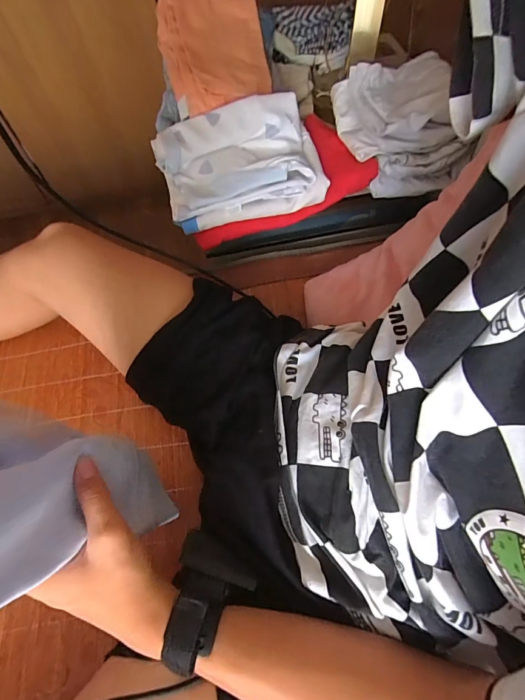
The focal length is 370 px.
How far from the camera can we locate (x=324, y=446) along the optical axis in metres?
0.327

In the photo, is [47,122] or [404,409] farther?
[47,122]

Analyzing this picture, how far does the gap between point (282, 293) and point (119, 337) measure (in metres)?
0.265

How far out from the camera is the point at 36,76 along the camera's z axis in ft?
3.958

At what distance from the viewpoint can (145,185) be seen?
1.664 m

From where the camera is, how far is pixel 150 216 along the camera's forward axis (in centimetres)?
176.3

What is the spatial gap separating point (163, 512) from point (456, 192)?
20.30 inches

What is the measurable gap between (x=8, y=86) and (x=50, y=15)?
29.0cm

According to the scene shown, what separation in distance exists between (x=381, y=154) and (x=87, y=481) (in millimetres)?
605

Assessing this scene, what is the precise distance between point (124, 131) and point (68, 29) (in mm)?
380

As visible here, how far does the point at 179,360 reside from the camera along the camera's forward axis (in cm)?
42.6

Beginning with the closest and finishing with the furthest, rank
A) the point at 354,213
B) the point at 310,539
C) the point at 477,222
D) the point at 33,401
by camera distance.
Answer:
the point at 477,222 < the point at 310,539 < the point at 33,401 < the point at 354,213

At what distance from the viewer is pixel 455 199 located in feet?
1.547

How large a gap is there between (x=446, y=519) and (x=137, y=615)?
235mm

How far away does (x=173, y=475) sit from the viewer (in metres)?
0.494

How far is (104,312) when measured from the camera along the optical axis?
47.1cm

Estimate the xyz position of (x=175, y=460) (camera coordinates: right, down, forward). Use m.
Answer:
(-0.119, 0.151, 0.504)

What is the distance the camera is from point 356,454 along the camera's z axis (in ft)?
1.004

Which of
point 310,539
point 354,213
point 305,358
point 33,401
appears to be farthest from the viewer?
point 354,213

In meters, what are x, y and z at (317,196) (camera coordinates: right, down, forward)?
(0.086, -0.239, 0.575)

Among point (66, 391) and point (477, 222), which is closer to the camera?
point (477, 222)

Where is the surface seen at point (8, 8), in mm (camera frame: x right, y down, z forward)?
(-708, -951, 1024)

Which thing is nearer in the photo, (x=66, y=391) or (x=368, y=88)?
(x=66, y=391)
